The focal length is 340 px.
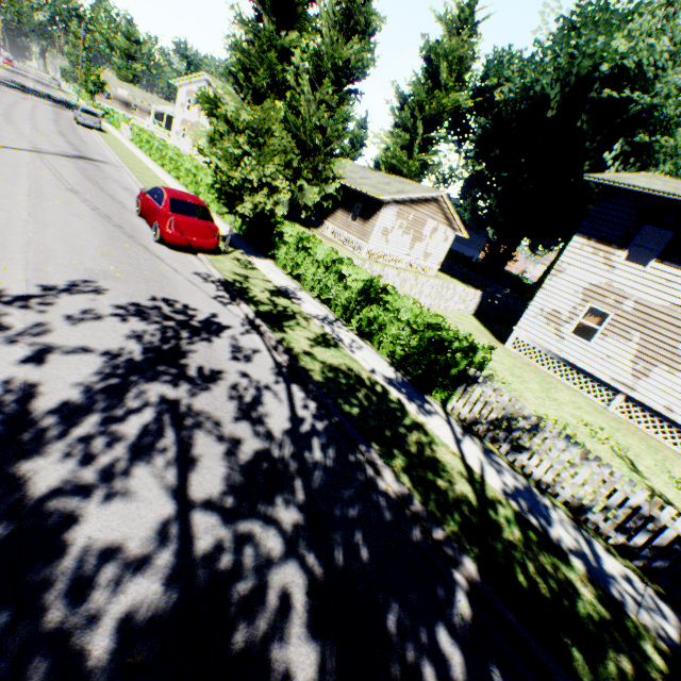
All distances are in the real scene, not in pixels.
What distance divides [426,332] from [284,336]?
3726 millimetres

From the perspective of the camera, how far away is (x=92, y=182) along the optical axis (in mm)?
15359

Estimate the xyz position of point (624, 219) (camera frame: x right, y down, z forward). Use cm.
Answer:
(1178, -502, 1415)

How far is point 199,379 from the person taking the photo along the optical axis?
6062 millimetres

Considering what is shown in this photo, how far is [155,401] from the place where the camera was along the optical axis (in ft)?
17.0

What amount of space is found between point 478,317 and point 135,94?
9433 centimetres

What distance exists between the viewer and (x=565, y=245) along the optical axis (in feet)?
107

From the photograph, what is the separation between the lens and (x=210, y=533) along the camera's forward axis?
378cm

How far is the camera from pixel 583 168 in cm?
2381

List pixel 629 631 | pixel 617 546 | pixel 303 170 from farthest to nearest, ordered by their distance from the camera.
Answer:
1. pixel 303 170
2. pixel 617 546
3. pixel 629 631

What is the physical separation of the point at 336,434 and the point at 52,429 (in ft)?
13.3

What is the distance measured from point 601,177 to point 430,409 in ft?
44.3

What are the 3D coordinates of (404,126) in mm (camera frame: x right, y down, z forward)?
(5885, -19599, 31125)

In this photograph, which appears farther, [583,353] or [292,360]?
[583,353]

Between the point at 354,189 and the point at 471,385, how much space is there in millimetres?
23282

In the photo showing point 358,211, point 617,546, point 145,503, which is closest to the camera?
point 145,503

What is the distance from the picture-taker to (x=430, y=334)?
8.82 metres

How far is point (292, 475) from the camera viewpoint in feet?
16.3

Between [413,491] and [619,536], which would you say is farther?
[619,536]

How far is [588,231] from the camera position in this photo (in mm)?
15023

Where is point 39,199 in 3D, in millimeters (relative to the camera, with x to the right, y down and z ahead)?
(-9649, -4526, 10930)

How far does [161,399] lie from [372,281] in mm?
6763

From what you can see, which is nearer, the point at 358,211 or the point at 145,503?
the point at 145,503
